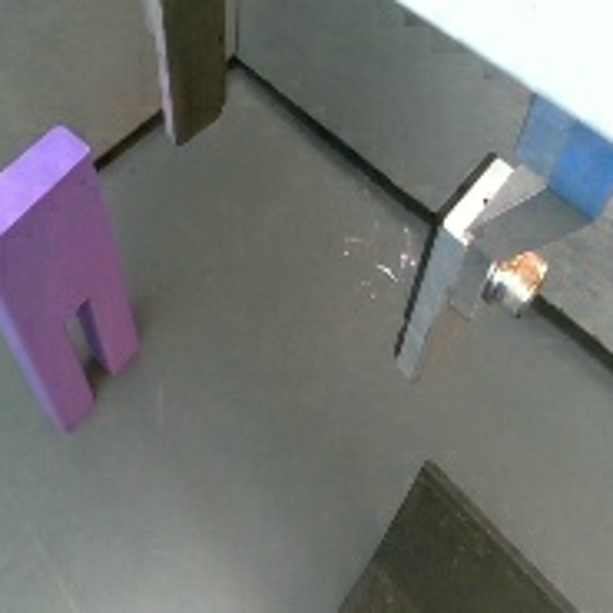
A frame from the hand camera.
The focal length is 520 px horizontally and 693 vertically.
1. Distance of the spot at pixel (511, 492) from the lens, in centimetres? Answer in JSON.
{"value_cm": 24.9}
2. Would you say the spot at pixel (180, 240) is behind the spot at pixel (435, 409), depth-wise, from the camera's view? Answer in JSON.
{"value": true}
3. Which sits closer to the camera, the spot at pixel (608, 518) or the spot at pixel (445, 535), in this frame? Answer in JSON.
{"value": "spot at pixel (445, 535)"}
4. I want to know how far the spot at pixel (511, 492) is from the spot at pixel (608, 518). In centimetres, please. Answer in JSON.
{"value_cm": 4.3}
5. Compute the depth of the spot at pixel (54, 170) in camera coordinates. In centimetres, please. Answer in JSON.
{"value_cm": 18.9}
6. Can you measure the spot at pixel (435, 409) to the spot at pixel (180, 240), in centimetres? Answer in JSON.
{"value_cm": 16.3}
7. How far is the spot at pixel (38, 561) from me, looking through this camera, in centimetres? Answer in JSON.
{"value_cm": 21.7}
